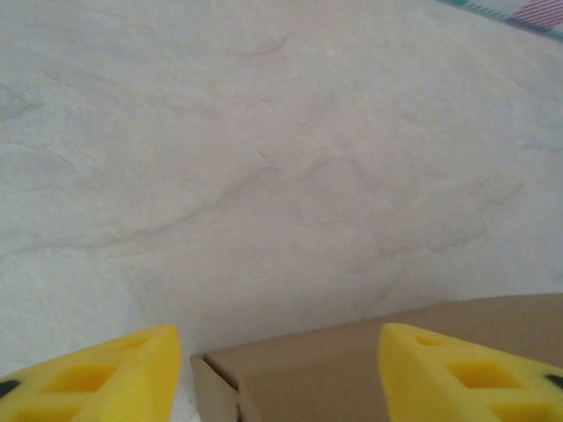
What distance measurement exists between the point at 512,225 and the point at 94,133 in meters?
0.469

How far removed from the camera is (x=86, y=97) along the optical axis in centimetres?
28.9

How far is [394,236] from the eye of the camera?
1.185ft

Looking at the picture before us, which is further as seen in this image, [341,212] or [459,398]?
[341,212]

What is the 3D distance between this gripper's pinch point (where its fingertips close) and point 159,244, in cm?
21.5

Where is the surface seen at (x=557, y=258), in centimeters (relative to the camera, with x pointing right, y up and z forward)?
(35.7, -6.0, 43.5)

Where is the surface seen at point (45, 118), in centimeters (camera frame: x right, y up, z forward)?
(-18.6, 7.6, 27.5)

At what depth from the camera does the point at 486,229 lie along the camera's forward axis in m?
0.405

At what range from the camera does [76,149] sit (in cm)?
27.8

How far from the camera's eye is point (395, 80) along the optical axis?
406mm

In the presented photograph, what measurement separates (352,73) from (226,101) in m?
0.153

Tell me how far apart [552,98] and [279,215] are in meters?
0.467

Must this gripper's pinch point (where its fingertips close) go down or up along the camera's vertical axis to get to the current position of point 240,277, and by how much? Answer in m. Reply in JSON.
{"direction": "down", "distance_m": 0.022}

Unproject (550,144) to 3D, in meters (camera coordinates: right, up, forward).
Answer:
(0.382, 0.094, 0.476)

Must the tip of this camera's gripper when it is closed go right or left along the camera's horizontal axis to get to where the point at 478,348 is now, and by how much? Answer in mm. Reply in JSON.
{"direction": "right", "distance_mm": 43}

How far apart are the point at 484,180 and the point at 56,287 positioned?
0.460 m

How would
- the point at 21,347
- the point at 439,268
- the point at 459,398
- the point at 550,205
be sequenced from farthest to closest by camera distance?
the point at 550,205 → the point at 439,268 → the point at 21,347 → the point at 459,398

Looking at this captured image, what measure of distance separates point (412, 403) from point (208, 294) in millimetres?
234

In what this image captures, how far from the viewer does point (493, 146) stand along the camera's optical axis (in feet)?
1.440

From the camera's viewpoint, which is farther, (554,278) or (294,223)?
(554,278)

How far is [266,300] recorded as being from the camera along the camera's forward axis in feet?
0.997

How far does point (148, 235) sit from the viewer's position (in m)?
0.283

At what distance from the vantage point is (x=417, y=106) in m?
0.409

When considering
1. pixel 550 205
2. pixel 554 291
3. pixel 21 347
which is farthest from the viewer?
pixel 550 205

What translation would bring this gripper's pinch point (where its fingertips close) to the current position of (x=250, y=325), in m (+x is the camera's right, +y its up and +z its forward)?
(-0.023, -0.062, 0.202)

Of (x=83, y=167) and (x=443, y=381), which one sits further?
(x=83, y=167)

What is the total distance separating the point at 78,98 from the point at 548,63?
2.066 feet
